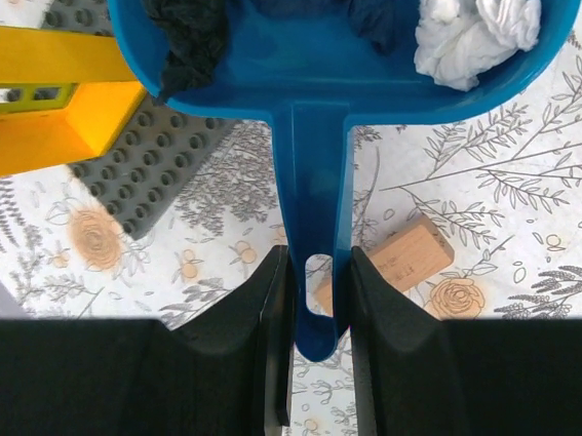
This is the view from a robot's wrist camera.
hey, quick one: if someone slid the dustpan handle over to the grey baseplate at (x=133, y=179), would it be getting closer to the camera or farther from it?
farther
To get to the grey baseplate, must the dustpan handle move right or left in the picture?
left
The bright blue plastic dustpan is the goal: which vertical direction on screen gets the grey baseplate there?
up
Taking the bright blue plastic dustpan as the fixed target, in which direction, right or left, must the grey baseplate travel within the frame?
right
